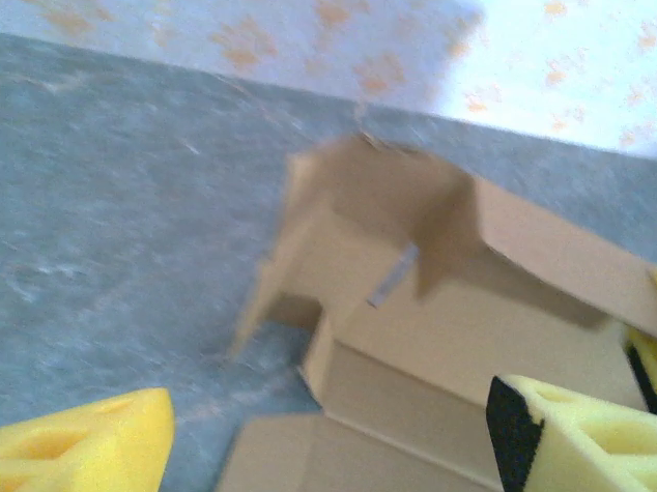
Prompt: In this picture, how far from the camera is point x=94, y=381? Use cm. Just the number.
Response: 23.0

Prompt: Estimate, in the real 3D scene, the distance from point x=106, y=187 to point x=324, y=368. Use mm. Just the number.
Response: 203

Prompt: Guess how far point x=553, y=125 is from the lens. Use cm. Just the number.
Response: 55.0

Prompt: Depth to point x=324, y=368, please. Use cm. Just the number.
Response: 27.5

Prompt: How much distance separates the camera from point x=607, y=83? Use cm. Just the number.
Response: 50.0

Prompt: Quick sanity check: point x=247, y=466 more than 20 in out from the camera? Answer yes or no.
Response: No

